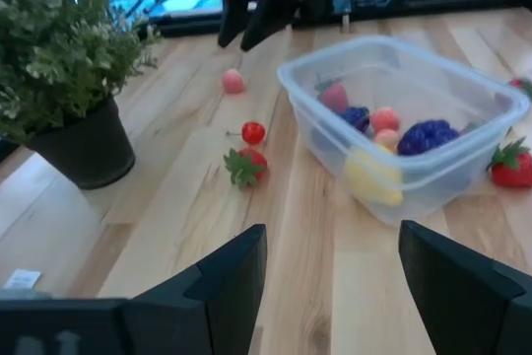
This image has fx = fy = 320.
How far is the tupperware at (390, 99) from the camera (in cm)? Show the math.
True size ≈ 17.4 cm
Opposite edges: (332, 46), (477, 180)
Size in pixels = √((477 − 332)² + (180 − 46)²) = 197 px
Distance = focal length × true size ÷ size in pixels = 320 × 17.4 ÷ 197 = 28.3 cm
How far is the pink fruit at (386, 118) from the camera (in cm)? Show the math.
True size ≈ 2.7 cm
Opposite edges: (371, 120), (398, 118)
Size in pixels = √((398 − 371)² + (120 − 118)²) = 27 px
Distance = focal length × true size ÷ size in pixels = 320 × 2.7 ÷ 27 = 32.0 cm
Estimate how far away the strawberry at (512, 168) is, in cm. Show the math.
True size ≈ 3.4 cm
Opposite edges: (503, 148), (520, 186)
Size in pixels = √((520 − 503)² + (186 − 148)²) = 42 px
Distance = focal length × true size ÷ size in pixels = 320 × 3.4 ÷ 42 = 25.9 cm
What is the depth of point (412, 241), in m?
0.095
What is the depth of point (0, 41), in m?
0.204
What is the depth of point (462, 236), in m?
0.239
